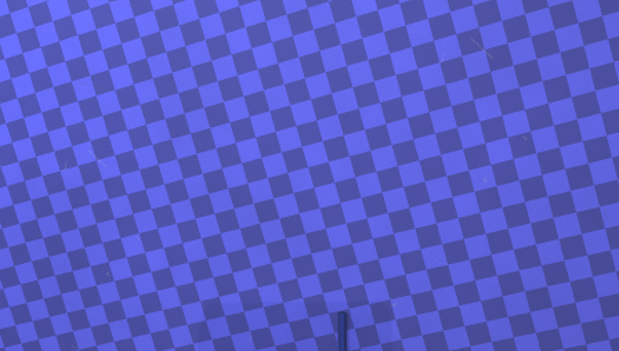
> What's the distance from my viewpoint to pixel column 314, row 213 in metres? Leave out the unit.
0.263
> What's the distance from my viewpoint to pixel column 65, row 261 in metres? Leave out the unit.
0.284
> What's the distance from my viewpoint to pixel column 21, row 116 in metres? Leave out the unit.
0.274
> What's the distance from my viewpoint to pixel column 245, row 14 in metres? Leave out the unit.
0.252
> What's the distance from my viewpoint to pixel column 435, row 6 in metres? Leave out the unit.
0.240
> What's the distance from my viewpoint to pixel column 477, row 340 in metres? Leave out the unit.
0.263
